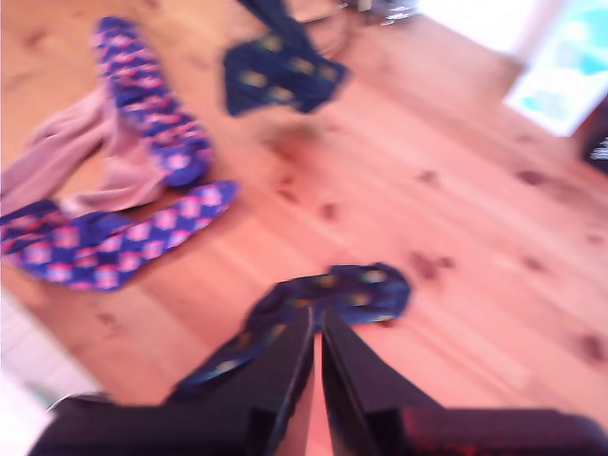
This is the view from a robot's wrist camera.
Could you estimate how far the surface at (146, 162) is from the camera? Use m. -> Roughly 0.514 meters from the viewpoint.
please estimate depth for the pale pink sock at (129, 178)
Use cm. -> It's 49.4 centimeters away.
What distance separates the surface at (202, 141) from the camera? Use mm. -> Somewhere near 513 millimeters.
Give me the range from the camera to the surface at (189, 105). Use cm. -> Around 58.9 centimeters.
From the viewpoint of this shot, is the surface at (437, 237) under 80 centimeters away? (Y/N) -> Y
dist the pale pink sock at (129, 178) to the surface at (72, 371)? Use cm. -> About 21.4 centimeters apart.
